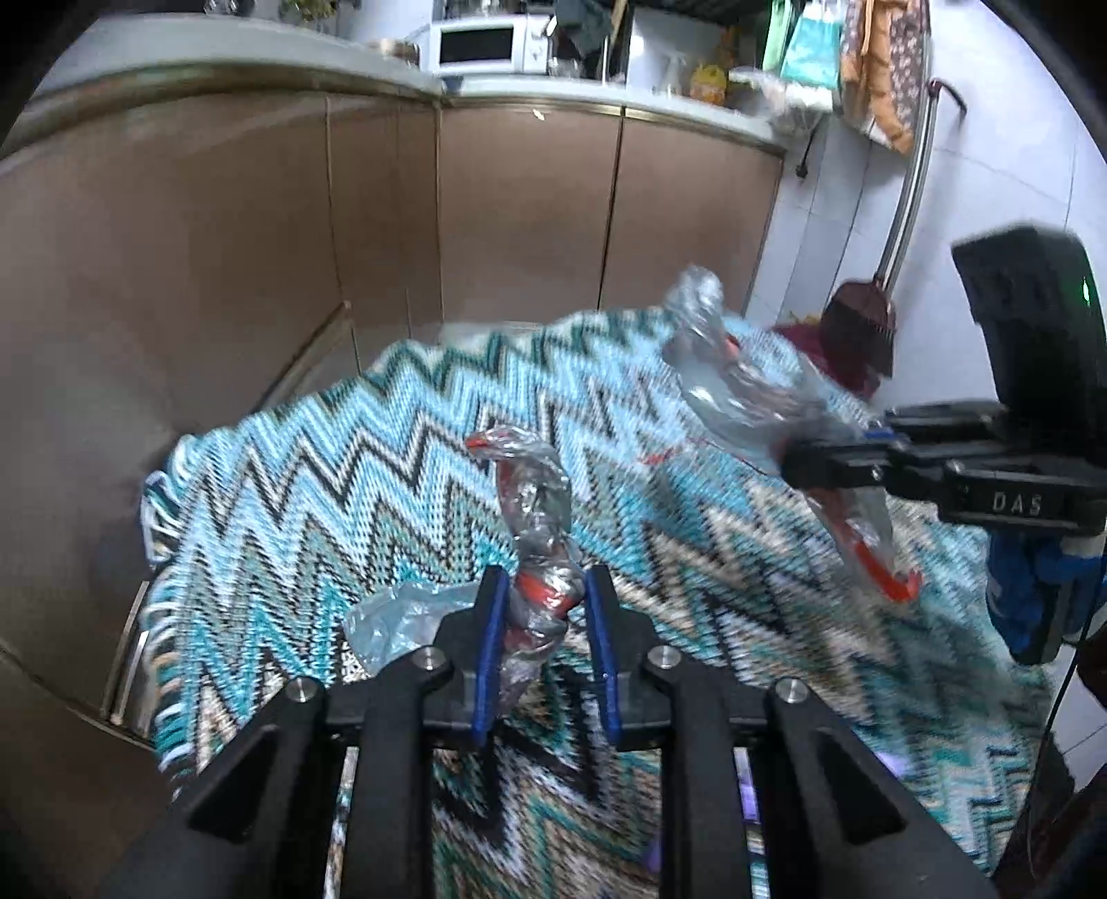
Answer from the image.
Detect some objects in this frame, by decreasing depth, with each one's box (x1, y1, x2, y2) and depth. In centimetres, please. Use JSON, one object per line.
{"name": "brown cabinet", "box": [439, 106, 620, 323], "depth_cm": 91.0}
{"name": "brown cabinet", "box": [601, 117, 782, 311], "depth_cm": 90.8}
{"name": "brown cabinet", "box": [327, 95, 442, 366], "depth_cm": 58.6}
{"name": "zigzag patterned tablecloth", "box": [142, 311, 1049, 899], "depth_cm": 19.6}

